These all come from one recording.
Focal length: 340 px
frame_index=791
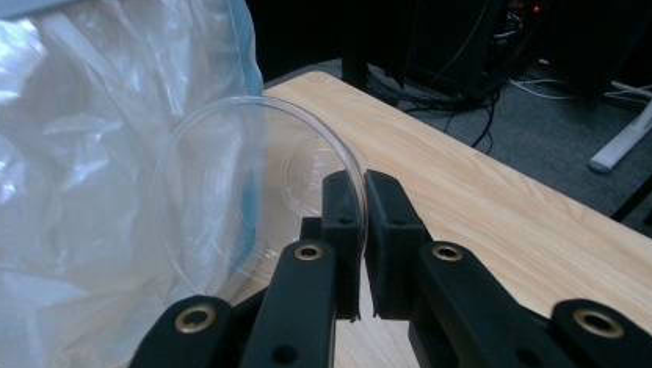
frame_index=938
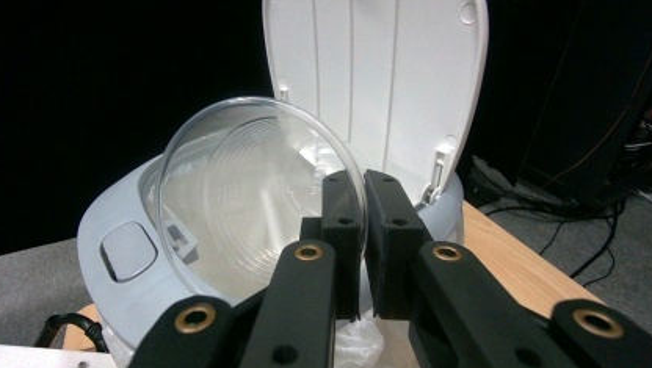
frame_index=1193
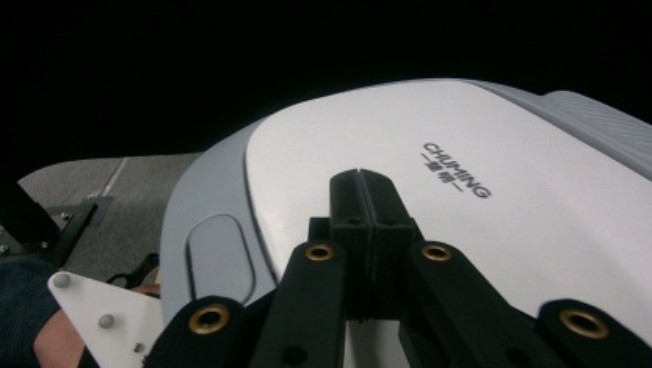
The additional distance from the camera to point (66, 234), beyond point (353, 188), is 110.7 cm.
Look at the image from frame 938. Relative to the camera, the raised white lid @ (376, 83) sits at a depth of 20.1 cm.
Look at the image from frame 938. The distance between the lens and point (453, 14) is 15.0 cm.
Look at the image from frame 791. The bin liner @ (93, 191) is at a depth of 12.4 cm.
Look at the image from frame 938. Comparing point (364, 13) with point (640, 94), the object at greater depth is point (640, 94).
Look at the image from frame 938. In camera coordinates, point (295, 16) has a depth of 23.1 cm.
